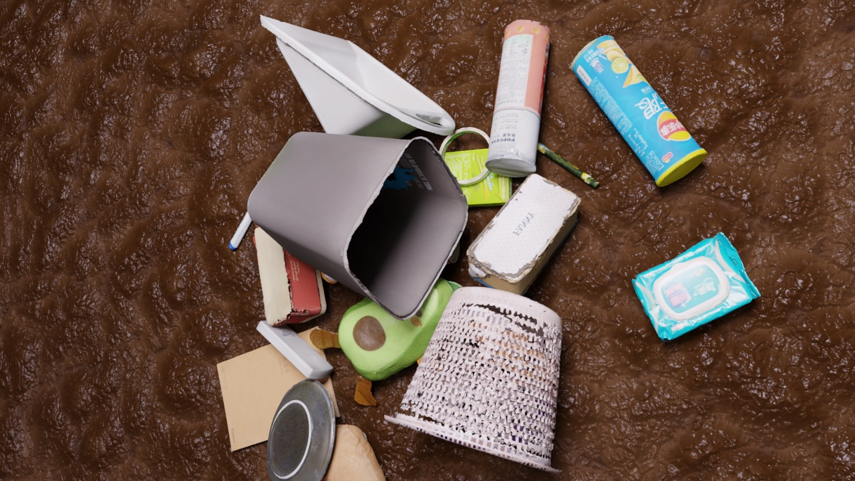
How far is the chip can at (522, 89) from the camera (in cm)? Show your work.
Edges: (526, 20), (510, 176)
True size parallel to the image plane ≈ 22.4 cm
Size in the image = sqrt((526 - 510)^2 + (176 - 20)^2) = 157 px
Focal length ≈ 610 px
Distance = focal length * true size / size in the image = 610 * 22.4 / 157 = 87.0 cm
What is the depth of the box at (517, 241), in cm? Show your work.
Edges: (560, 185), (484, 285)
True size parallel to the image plane ≈ 16.9 cm
Size in the image = sqrt((560 - 484)^2 + (285 - 185)^2) = 126 px
Distance = focal length * true size / size in the image = 610 * 16.9 / 126 = 81.8 cm
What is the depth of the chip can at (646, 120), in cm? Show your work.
Edges: (582, 47), (686, 174)
True size parallel to the image plane ≈ 22.0 cm
Size in the image = sqrt((686 - 582)^2 + (174 - 47)^2) = 164 px
Distance = focal length * true size / size in the image = 610 * 22.0 / 164 = 81.8 cm
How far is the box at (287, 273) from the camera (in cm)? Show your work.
Edges: (260, 228), (275, 326)
True size parallel to the image plane ≈ 15.9 cm
Size in the image = sqrt((275 - 260)^2 + (326 - 228)^2) = 99 px
Distance = focal length * true size / size in the image = 610 * 15.9 / 99 = 98.0 cm
